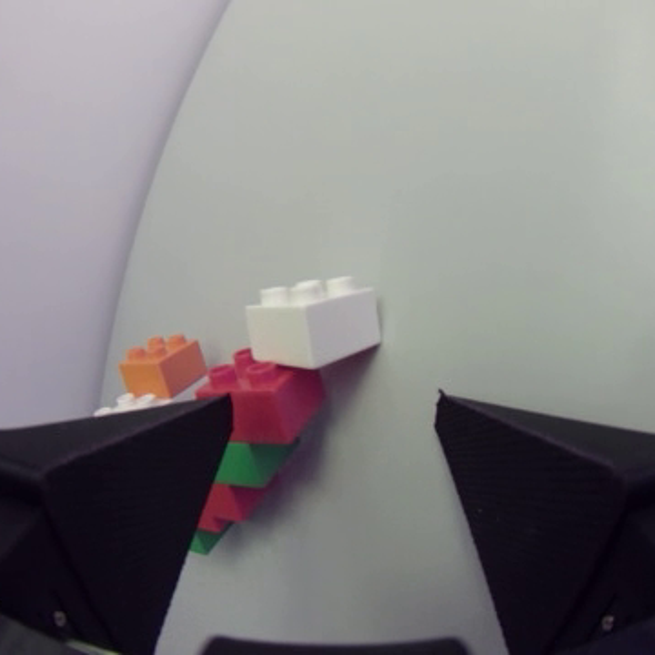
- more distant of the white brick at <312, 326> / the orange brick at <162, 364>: The orange brick
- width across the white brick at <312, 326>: 2.7 cm
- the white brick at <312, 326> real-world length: 4.3 cm
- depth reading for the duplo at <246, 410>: 12.5 cm
